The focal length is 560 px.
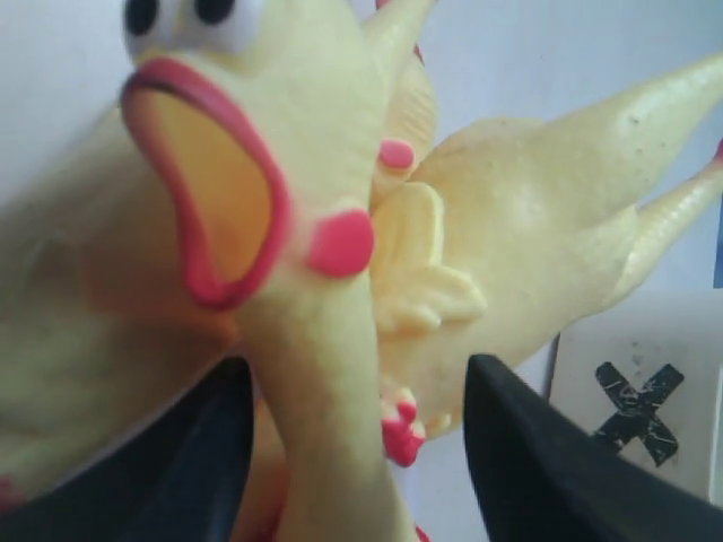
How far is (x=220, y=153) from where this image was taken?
3.18 inches

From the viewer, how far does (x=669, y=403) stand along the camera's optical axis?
0.28 meters

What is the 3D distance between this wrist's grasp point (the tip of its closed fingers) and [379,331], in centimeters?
3.3

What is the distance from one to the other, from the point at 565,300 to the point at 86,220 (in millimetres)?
134

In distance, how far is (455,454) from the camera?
291 millimetres

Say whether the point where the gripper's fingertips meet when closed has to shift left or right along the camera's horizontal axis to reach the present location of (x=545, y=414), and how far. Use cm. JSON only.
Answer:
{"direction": "right", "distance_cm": 3.0}

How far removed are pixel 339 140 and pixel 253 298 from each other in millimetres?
30

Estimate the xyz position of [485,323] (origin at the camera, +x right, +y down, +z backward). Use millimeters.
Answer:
(36, 22, -159)

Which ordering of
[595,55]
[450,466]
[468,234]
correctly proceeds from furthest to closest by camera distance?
[595,55] → [450,466] → [468,234]

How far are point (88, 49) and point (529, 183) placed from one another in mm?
146

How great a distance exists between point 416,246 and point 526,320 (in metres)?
0.04

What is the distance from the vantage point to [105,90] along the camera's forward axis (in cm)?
18.4

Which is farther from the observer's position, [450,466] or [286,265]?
[450,466]

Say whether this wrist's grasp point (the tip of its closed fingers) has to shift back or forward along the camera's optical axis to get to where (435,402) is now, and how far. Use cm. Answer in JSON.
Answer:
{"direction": "forward", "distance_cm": 4.5}

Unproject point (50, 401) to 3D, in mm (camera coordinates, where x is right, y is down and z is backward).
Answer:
(-54, 27, -98)

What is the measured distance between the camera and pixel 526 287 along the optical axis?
0.534 feet

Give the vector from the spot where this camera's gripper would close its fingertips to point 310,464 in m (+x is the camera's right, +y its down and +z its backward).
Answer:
(-0.010, 0.013, 0.006)

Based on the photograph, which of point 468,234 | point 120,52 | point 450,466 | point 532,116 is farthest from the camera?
point 532,116

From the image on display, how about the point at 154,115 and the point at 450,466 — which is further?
the point at 450,466

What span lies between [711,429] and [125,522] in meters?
0.29

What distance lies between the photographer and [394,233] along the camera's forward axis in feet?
0.53

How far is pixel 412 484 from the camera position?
0.27m

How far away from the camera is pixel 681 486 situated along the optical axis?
0.876ft

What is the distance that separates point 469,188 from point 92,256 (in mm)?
103

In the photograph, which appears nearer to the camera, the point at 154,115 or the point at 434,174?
the point at 154,115

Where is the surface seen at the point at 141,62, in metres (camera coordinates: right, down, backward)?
(-0.029, -0.025, -0.075)

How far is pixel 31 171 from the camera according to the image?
168 millimetres
